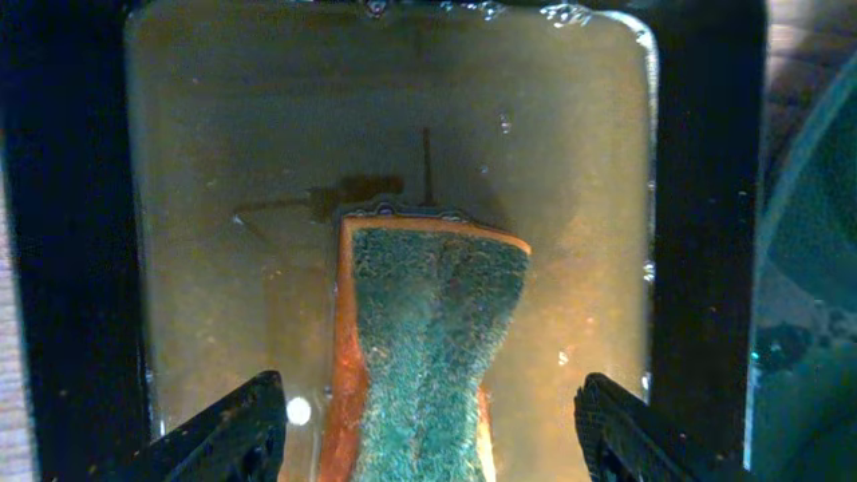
<question>How deep is the green-and-orange sponge near (429, 308) relative to the fingertips, in the gripper's pointing direction? Measure in millimetres. Answer in JSON.</question>
<answer>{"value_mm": 27}</answer>
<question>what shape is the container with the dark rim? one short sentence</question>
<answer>It's rectangular with rounded corners.</answer>
<question>Operator question: how far should I jog the arm left/right and up/down to center on the green-and-orange sponge near (429, 308)? Measure in millimetres. Answer in JSON. Positive means right and down.</question>
<answer>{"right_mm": 0, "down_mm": -4}</answer>
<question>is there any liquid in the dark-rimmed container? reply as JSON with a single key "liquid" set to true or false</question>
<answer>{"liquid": true}</answer>
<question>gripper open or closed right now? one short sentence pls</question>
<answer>The gripper is open.</answer>
